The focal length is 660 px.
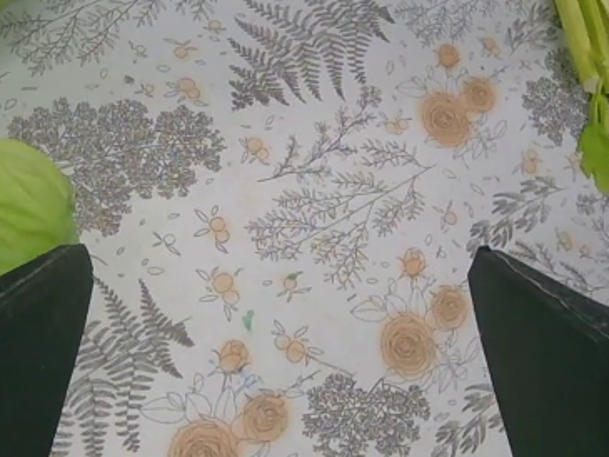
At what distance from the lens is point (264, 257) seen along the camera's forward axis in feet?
1.354

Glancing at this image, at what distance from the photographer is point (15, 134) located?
14.86 inches

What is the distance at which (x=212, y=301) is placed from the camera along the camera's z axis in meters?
0.395

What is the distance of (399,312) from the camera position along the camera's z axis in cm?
43.6

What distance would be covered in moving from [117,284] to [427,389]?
0.206 m

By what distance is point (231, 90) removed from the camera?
43.3cm

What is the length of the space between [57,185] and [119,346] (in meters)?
0.106

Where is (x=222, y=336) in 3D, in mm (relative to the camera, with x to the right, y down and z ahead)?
(-49, 63, 391)

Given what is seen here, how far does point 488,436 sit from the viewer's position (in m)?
0.436

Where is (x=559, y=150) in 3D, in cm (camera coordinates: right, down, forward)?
(20.3, -6.2, 52.1)

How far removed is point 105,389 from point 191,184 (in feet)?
0.428

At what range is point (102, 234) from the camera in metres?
0.381

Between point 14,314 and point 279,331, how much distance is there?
301mm

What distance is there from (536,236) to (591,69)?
14.9cm

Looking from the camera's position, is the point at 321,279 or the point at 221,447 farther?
the point at 321,279

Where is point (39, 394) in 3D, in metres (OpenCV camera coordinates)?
(-0.049, 0.030, 0.121)

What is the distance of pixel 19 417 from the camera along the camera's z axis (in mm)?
112

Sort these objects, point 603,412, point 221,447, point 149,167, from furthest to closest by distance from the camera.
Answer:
point 149,167, point 221,447, point 603,412

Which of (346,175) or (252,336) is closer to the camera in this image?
(252,336)

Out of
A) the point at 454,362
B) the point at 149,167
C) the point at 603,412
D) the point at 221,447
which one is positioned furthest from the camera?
the point at 454,362

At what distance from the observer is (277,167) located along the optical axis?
1.415ft

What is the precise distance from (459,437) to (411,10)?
0.314 m

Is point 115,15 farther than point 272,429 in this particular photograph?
Yes
